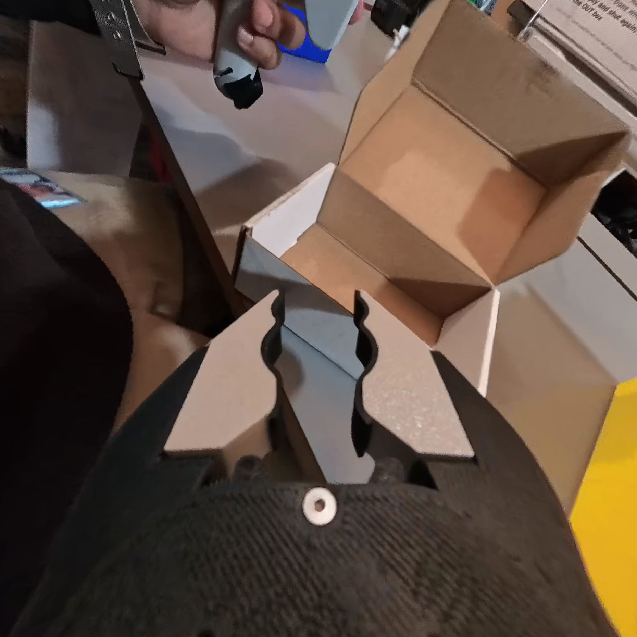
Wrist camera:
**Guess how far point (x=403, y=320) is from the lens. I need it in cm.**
22.5cm.

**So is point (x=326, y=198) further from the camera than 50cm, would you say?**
No.

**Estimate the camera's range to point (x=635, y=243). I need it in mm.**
3027mm.

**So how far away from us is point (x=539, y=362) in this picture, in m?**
0.266m.

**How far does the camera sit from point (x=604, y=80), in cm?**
26.6cm.

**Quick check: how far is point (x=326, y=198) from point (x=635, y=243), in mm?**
4591mm.

